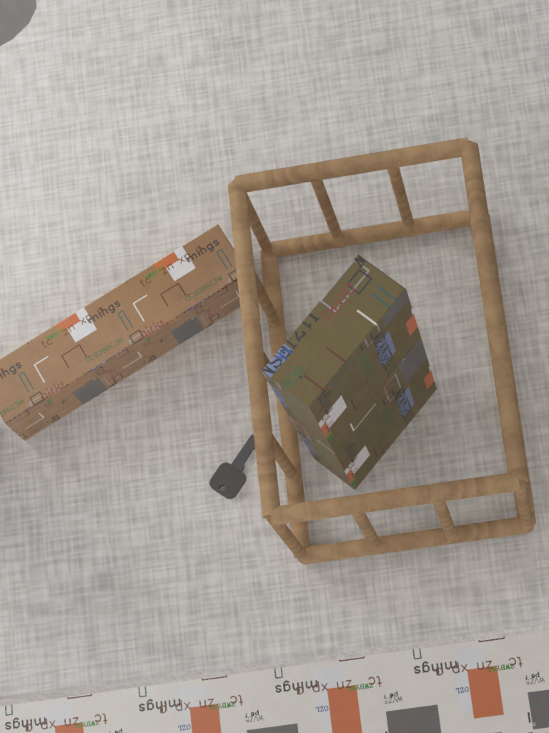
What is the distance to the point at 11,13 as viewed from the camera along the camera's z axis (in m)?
1.081

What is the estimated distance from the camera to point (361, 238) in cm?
130.7

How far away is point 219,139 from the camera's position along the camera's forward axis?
4.462ft

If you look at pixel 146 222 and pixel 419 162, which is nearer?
pixel 419 162

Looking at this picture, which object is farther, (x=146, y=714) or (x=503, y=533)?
(x=146, y=714)

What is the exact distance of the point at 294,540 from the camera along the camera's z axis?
1.200 metres

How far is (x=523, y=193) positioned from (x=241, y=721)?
3.275ft

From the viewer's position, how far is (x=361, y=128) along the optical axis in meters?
1.344

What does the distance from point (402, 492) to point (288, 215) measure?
28.3 centimetres

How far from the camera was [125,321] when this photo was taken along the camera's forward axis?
4.204 ft

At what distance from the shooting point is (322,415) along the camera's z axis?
1107 millimetres

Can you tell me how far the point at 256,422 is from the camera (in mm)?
1154

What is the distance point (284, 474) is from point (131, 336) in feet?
0.453

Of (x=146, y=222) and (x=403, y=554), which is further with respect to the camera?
(x=146, y=222)

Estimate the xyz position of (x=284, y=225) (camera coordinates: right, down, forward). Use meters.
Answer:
(0.007, -0.099, 1.332)

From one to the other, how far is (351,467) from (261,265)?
172 millimetres

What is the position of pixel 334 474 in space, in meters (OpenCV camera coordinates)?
(0.040, 0.072, 1.272)
